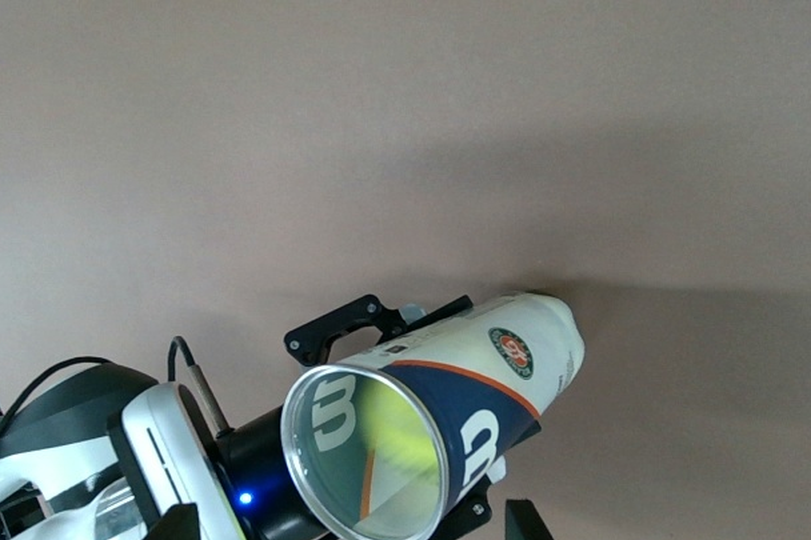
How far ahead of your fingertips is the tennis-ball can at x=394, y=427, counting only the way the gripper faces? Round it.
Approx. 6 cm.
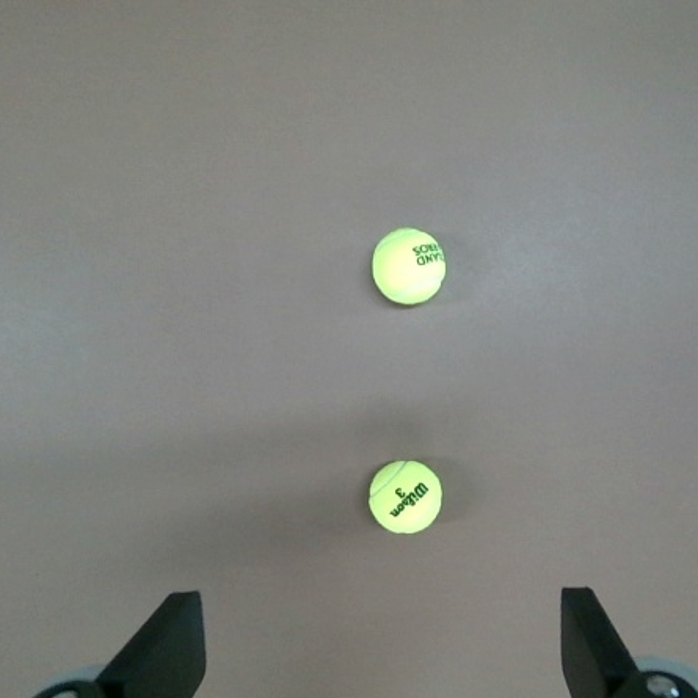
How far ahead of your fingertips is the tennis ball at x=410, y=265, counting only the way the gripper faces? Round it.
Approx. 39 cm.
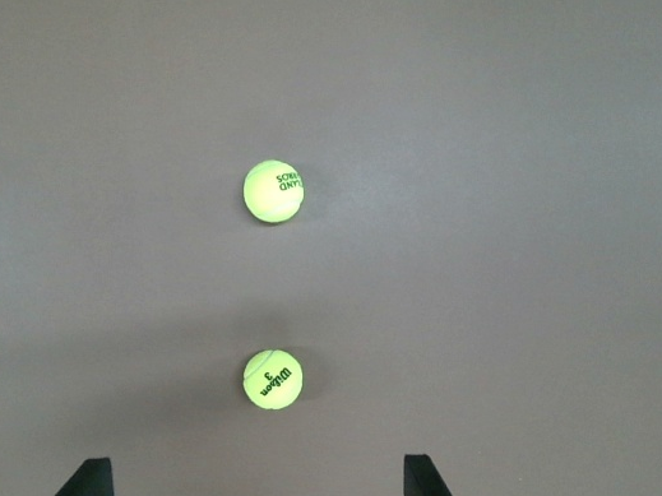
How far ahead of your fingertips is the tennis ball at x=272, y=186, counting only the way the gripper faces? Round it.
Approx. 39 cm.
